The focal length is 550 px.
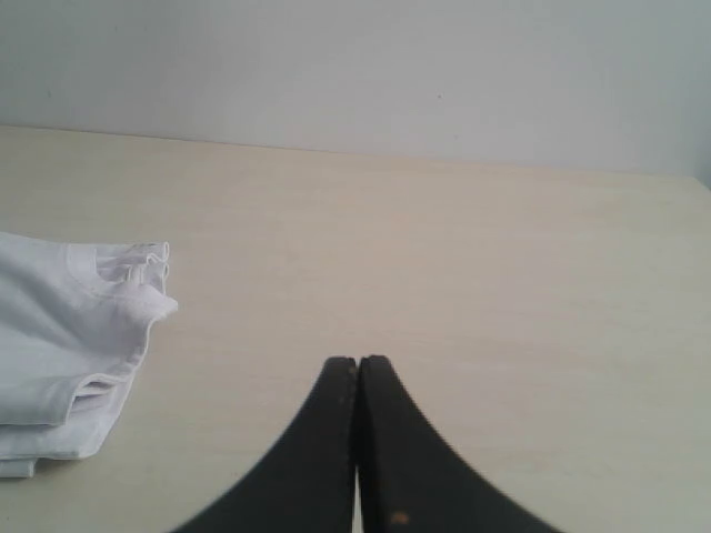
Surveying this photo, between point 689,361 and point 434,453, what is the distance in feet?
1.320

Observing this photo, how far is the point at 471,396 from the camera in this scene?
359 mm

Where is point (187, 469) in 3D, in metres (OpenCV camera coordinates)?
(-0.091, 0.122, 0.302)

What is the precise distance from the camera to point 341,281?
0.456 metres

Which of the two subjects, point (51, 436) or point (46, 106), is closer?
point (51, 436)

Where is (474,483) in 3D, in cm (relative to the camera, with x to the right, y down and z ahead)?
(1.6, 3.1, 7.1)

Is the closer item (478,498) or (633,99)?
(478,498)

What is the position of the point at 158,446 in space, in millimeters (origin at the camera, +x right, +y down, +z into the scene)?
(-110, 113, 312)

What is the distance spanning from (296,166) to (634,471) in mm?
454

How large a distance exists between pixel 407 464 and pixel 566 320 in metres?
0.393

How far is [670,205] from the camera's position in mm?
618

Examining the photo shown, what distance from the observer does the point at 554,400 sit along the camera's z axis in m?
0.362

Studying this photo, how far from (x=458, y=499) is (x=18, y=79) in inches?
29.07

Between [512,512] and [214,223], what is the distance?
481 mm

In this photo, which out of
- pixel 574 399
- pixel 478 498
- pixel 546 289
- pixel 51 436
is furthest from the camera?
pixel 546 289

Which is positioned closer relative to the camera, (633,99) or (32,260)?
(32,260)

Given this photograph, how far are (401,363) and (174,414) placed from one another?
150mm

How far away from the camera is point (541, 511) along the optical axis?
0.296 metres

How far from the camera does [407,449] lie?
80mm

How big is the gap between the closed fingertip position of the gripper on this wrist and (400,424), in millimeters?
34

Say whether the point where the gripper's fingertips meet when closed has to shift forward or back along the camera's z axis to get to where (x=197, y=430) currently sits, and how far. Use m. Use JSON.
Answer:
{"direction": "forward", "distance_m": 0.203}

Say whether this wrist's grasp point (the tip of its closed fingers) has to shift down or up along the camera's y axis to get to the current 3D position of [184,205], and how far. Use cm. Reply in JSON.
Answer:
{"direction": "up", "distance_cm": 7.3}

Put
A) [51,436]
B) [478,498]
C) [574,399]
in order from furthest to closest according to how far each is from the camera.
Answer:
[574,399]
[51,436]
[478,498]

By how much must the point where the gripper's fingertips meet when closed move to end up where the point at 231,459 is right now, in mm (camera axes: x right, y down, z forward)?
(-70, 86, 188)

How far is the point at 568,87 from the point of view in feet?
2.013

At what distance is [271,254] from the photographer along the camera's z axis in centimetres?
48.1

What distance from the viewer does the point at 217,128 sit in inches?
26.33
